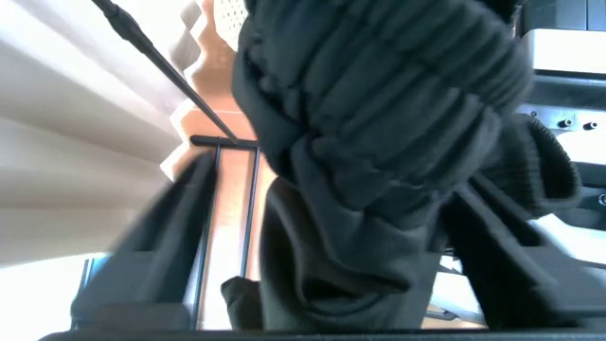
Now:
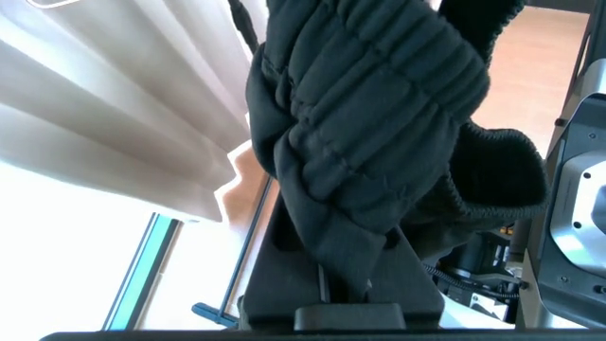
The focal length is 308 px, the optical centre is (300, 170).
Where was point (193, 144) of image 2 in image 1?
[113, 170]
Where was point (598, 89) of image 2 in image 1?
[534, 65]
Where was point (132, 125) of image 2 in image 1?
[18, 175]
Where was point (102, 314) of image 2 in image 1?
out of view
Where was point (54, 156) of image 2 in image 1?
out of view
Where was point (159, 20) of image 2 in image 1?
[14, 36]
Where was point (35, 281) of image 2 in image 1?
out of view
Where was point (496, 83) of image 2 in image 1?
hidden
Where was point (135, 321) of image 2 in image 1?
out of view
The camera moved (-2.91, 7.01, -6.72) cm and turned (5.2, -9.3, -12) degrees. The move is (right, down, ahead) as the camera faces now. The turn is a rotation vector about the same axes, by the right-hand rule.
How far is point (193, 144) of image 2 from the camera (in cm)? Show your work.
Same point in image 1: (113, 170)
Lens distortion: small
Without the rotation = (113, 170) rotated by (-5.2, 9.3, 12) degrees = (177, 166)
Parallax in y = 166 − 144 = 22 px
Pixels from centre = 166 − 170 = -4 px
Depth = (focal length × move down − pixels from centre × move ahead) ÷ parallax = (308 × 7.01 − (-4) × (-6.72)) ÷ 22 = (2159.08 − 26.88) ÷ 22 = 2132.2 ÷ 22 = 96.9 cm
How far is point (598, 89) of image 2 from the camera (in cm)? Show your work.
Same point in image 1: (534, 65)
Lens distortion: small
Without the rotation = (534, 65) rotated by (-5.2, 9.3, 12) degrees = (635, 144)
Parallax in y = 144 − 89 = 55 px
Pixels from centre = 144 − 170 = -26 px
Depth = (focal length × move down − pixels from centre × move ahead) ÷ parallax = (308 × 7.01 − (-26) × (-6.72)) ÷ 55 = (2159.08 − 174.72) ÷ 55 = 1984.36 ÷ 55 = 36.1 cm
